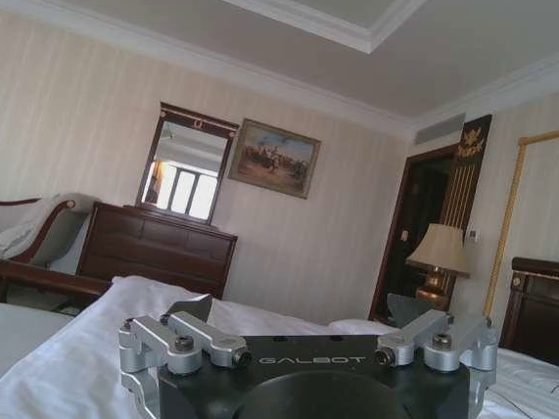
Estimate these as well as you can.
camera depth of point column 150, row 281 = 167 centimetres
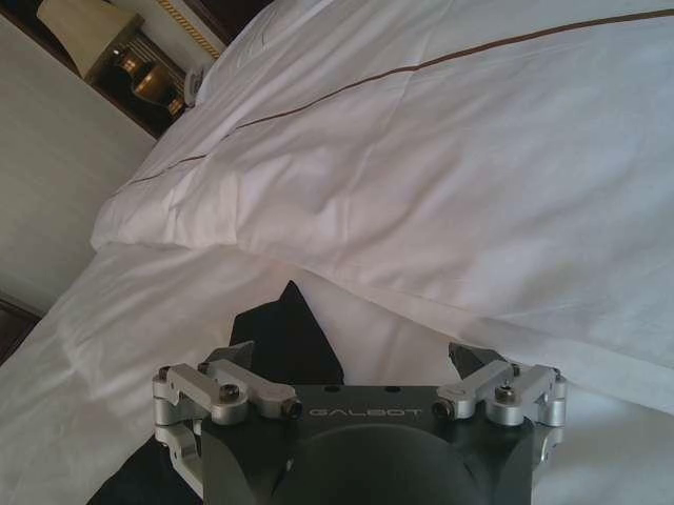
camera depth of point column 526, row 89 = 24 centimetres
